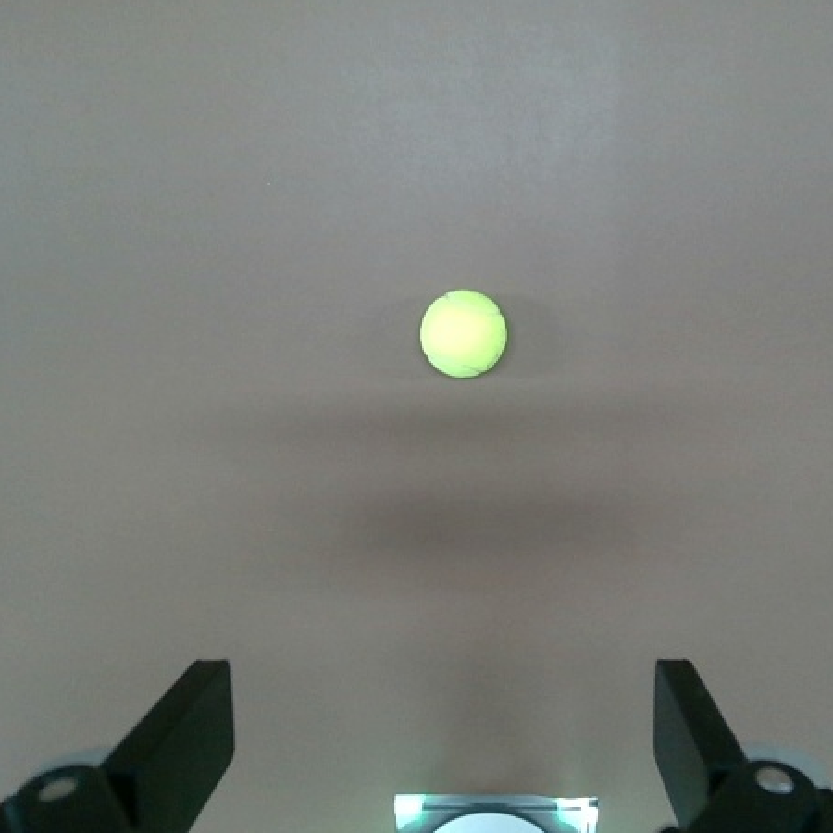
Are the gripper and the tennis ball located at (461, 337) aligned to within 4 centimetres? No
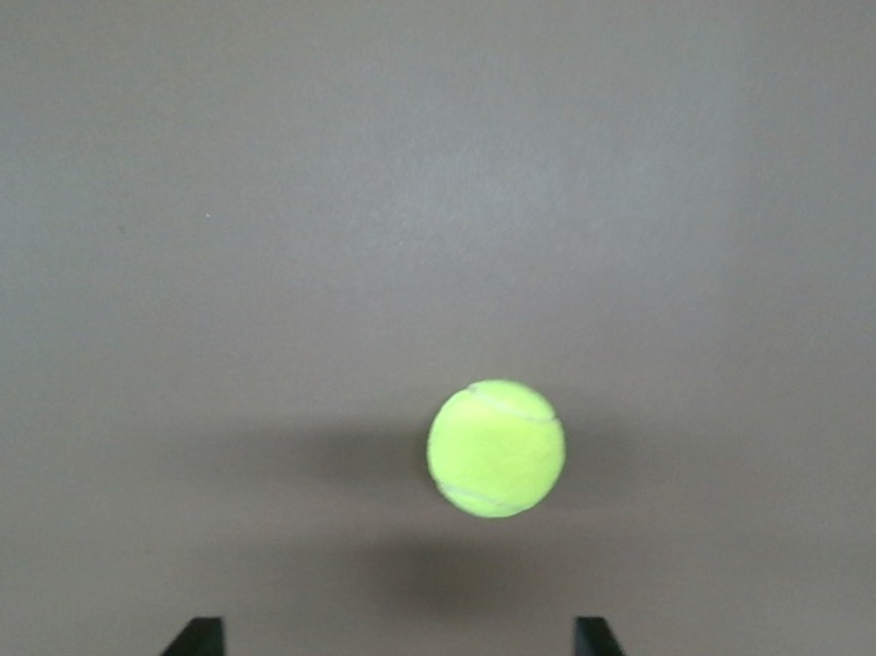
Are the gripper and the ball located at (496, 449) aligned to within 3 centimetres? No
